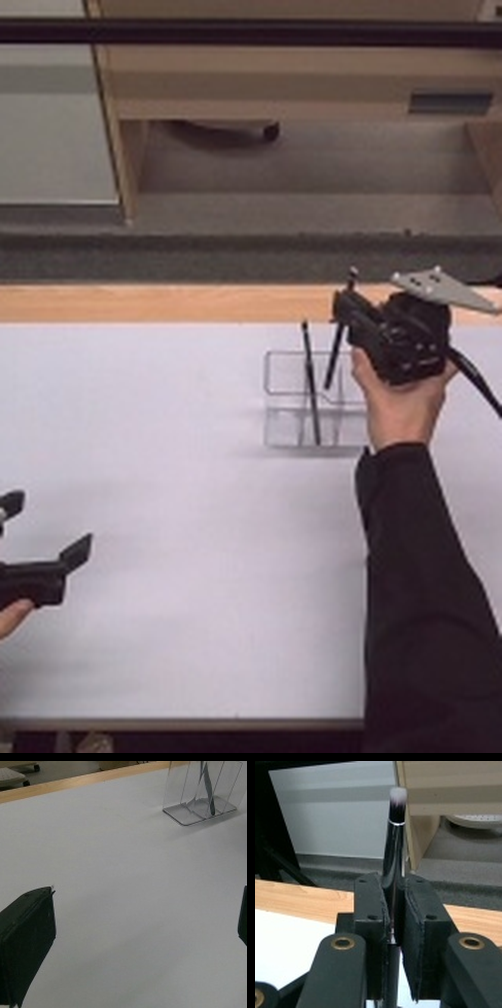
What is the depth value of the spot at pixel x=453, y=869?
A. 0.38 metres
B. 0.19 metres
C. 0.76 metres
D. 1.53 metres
D. 1.53 metres
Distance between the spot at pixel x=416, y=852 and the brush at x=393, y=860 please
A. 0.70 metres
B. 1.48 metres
B. 1.48 metres
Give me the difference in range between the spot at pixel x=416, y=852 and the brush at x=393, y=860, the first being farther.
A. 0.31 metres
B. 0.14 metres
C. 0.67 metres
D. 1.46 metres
D. 1.46 metres
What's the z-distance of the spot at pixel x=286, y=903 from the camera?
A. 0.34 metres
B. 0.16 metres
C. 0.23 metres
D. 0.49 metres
D. 0.49 metres
